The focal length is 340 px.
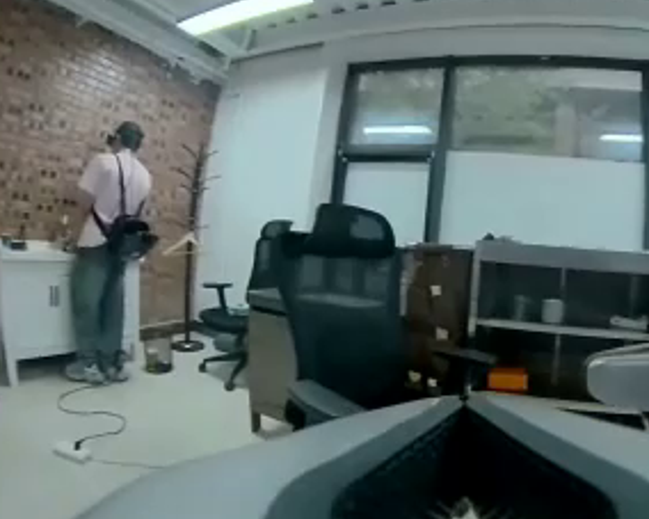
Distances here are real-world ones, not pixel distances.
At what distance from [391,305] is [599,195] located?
71.66 inches

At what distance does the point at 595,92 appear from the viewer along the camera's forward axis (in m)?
1.818

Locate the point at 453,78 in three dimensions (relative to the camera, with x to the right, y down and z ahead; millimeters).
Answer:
(938, -1468, 2436)

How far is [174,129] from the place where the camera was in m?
3.257

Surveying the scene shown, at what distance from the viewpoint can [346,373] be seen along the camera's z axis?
3.759ft

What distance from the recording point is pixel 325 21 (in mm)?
2674

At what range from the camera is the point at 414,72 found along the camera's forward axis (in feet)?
8.664

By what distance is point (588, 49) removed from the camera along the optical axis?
173.9cm

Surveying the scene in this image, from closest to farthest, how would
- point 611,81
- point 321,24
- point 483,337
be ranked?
1. point 483,337
2. point 611,81
3. point 321,24

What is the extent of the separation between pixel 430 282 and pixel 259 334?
922 millimetres

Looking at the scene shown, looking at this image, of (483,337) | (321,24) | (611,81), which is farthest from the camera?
(321,24)

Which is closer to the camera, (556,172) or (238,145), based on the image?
(556,172)

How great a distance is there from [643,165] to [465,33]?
1668 millimetres

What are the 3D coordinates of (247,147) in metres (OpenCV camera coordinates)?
(-0.723, -0.989, 3.231)

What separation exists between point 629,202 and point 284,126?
9.315 feet

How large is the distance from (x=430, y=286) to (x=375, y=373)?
392 millimetres

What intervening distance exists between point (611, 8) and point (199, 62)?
3476 mm

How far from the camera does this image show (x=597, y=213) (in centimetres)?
185.7

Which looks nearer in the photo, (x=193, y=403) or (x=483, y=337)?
(x=483, y=337)

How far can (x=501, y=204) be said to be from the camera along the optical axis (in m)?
2.253

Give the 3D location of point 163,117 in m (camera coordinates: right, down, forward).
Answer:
(-1.511, -1.214, 3.142)

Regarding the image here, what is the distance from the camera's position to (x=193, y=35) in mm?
2996

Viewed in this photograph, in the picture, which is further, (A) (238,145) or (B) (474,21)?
(A) (238,145)
